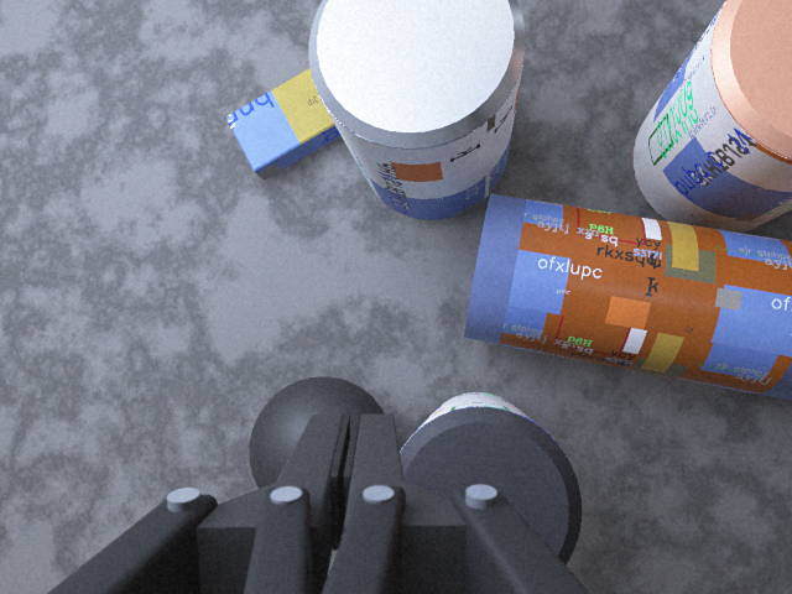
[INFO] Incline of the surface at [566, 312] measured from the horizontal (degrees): 30°
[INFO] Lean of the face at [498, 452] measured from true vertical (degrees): 90°
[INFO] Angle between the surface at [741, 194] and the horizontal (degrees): 90°
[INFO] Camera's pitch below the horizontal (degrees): 81°
